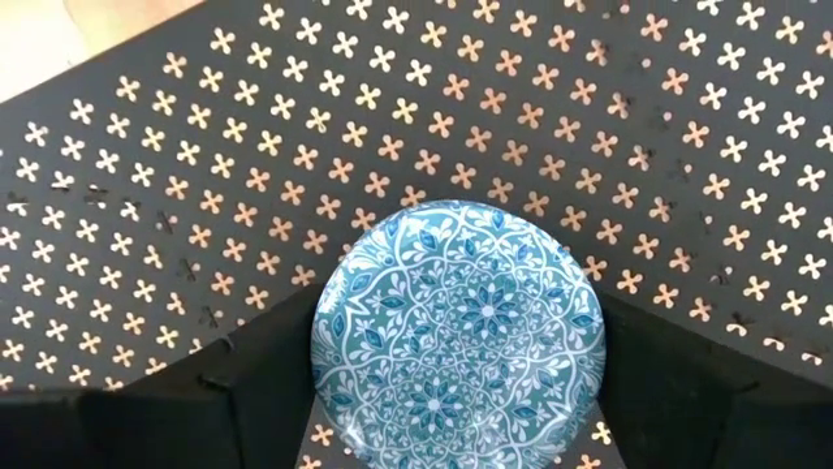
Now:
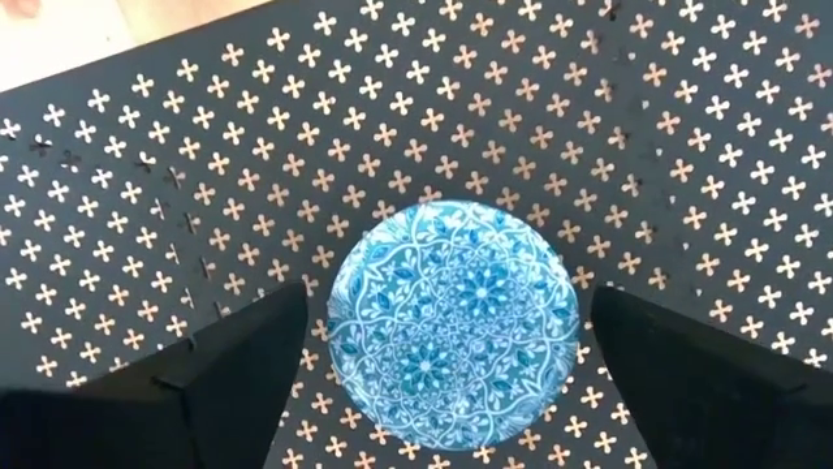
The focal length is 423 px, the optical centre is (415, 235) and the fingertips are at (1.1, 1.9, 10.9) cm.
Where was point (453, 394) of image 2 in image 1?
[471, 430]
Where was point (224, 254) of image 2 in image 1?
[242, 265]
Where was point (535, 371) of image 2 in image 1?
[561, 391]
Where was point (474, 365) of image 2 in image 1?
[490, 394]
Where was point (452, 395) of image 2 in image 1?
[469, 432]
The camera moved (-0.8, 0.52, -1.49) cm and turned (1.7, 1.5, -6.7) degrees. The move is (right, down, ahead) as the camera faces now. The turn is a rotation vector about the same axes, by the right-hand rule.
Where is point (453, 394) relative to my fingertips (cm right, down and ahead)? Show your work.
Match in image 1: (471, 430)
Lens distortion: small
Corrected for the turn = (471, 430) rotated by (-1.7, -1.5, 6.7) degrees = (436, 450)
Disparity in y = 450 - 394 = 56 px
Pixels from centre = 450 - 235 = 215 px
Depth = (focal length * move down - pixels from centre * move ahead) / disparity = (423 * 0.52 - 215 * (-1.49)) / 56 = (219.96 - (-320.35)) / 56 = 540.31 / 56 = 9.6 cm
Right of the camera = (x - centre x) * depth / focal length = (453 - 415) * 9.6 / 423 = 0.9 cm
Down from the camera = (y - centre y) * depth / focal length = (394 - 235) * 9.6 / 423 = 3.6 cm
From the fingertips = (right, down, depth) - fingertips = (0.9, 3.6, 9.6) - (1.1, 1.9, 10.9) = (-0.2, 1.7, -1.3) cm
Would the fingertips close on that exact spot? maybe
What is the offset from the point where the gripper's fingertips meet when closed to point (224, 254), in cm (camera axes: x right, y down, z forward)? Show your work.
Match in image 1: (242, 265)
Lens distortion: small
Corrected for the turn = (242, 265) rotated by (-1.7, -1.5, 6.7) degrees = (226, 257)
Disparity in y = 257 - 254 = 3 px, too small to triangulate
Depth by eye: about 14.1 cm
Right of the camera = (x - centre x) * depth / focal length = (224 - 415) * 14.1 / 423 = -6.4 cm
Down from the camera = (y - centre y) * depth / focal length = (254 - 235) * 14.1 / 423 = 0.6 cm
From the fingertips = (right, down, depth) - fingertips = (-6.4, 0.6, 14.1) - (1.1, 1.9, 10.9) = (-7.5, -1.3, 3.2) cm
Would the fingertips close on that exact spot? no
